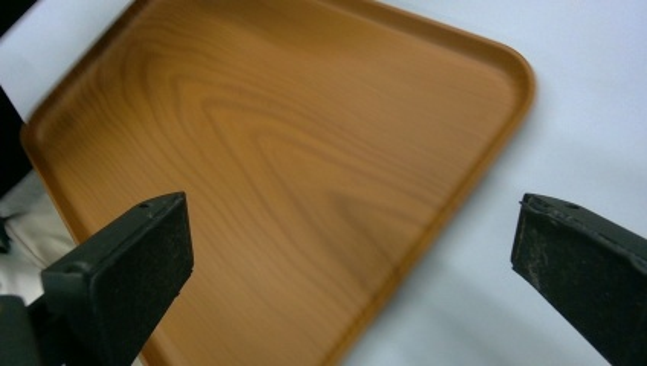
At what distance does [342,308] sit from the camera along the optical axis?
171 mm

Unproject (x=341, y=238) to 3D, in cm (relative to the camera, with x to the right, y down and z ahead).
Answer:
(1.1, 3.0, 18.4)

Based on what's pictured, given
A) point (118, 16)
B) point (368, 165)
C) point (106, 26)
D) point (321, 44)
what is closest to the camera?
point (368, 165)

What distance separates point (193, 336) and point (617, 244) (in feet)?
0.66

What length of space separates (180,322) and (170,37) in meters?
0.26

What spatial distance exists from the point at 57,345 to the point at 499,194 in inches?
6.92

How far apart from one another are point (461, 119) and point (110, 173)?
26.9cm

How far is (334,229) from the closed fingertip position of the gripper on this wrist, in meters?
0.08

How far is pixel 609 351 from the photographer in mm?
68

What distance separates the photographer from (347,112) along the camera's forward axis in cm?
21.3

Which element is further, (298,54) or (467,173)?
(298,54)

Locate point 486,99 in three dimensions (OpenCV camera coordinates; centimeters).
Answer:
(9.2, -4.7, 18.5)

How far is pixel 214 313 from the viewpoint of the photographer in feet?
0.64

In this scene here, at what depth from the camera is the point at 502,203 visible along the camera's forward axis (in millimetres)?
165

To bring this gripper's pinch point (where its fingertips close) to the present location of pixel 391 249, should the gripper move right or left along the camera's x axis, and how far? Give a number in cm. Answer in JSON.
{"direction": "right", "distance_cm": 2.7}

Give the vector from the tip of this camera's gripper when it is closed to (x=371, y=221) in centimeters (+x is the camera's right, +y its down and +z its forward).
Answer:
(1.8, 1.3, 6.9)

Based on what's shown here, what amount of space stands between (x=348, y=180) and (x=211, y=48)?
18.5 centimetres

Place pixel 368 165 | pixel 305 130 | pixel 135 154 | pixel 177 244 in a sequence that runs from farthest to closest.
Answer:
1. pixel 135 154
2. pixel 305 130
3. pixel 368 165
4. pixel 177 244

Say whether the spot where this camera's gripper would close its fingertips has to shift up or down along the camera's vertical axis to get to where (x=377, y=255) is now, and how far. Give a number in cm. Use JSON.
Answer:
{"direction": "down", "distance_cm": 2.9}

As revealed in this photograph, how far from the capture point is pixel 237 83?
25.8cm

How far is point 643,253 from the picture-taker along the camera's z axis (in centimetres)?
6.3

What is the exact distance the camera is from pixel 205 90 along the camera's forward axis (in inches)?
10.54

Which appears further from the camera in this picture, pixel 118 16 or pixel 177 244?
pixel 118 16

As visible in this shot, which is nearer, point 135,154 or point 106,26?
point 135,154

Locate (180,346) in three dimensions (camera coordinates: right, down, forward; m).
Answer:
(-0.083, 0.096, 0.194)

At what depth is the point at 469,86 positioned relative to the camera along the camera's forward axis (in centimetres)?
19.1

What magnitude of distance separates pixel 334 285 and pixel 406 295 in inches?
1.46
